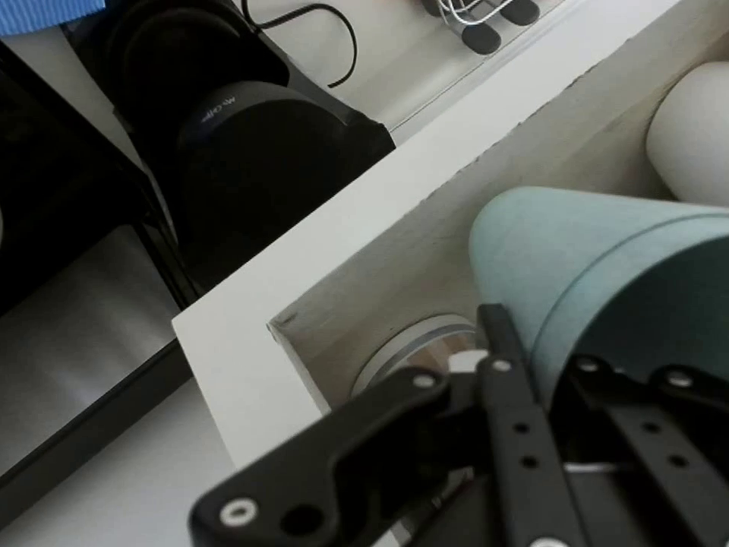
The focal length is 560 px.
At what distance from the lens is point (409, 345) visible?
29.9cm

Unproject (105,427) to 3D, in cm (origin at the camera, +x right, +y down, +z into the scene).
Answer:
(-25.3, 15.1, 57.1)

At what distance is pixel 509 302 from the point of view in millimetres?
160

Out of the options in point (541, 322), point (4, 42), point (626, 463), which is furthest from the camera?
point (4, 42)

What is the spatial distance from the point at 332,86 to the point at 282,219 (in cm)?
37.1

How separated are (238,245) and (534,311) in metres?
0.364

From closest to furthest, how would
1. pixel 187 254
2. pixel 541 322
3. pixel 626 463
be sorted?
1. pixel 626 463
2. pixel 541 322
3. pixel 187 254

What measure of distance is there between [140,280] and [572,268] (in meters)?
0.542

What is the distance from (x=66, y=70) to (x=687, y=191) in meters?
0.614

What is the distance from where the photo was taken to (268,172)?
0.450 m

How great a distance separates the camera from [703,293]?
0.171 m

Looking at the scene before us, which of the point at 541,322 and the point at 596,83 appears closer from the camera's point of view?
the point at 541,322

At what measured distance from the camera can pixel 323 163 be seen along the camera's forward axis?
0.467m

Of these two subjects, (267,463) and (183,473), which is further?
(183,473)

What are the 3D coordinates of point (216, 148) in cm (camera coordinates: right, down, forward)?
(-10.9, -9.3, 42.6)

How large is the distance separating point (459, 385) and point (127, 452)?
607 mm

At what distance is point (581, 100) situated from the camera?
0.263m

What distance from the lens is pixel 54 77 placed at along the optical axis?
2.037ft

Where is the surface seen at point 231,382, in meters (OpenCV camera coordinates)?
(-0.055, 0.046, 0.238)

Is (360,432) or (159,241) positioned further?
(159,241)

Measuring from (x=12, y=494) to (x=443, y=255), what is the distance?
51.7cm

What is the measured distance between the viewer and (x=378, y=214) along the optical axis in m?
0.255

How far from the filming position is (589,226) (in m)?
0.146
